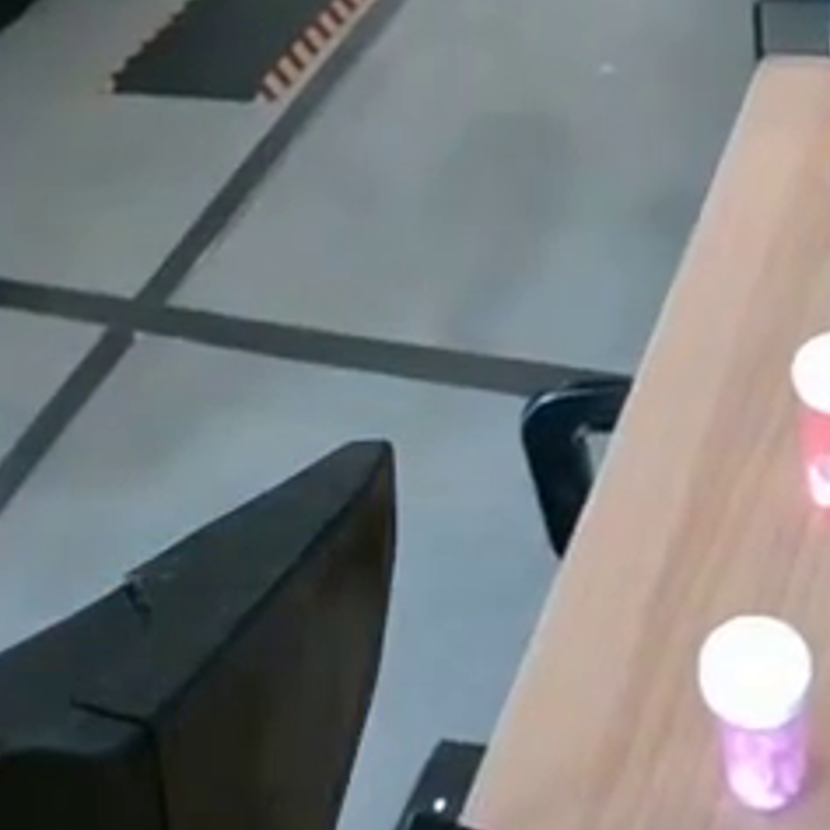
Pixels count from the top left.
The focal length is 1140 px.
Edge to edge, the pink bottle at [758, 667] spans two centimetres.
